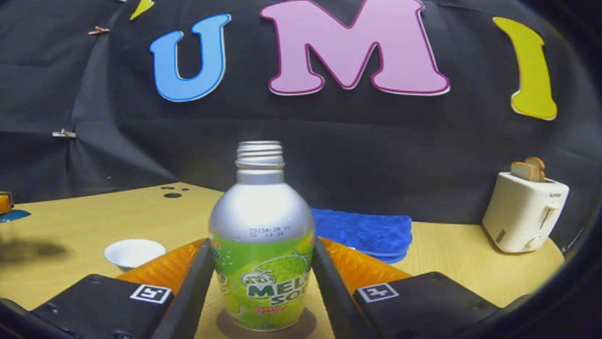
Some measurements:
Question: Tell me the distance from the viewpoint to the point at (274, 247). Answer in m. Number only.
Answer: 0.110

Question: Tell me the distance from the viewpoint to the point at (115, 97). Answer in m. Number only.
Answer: 0.646

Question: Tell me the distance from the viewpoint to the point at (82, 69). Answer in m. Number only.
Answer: 0.523

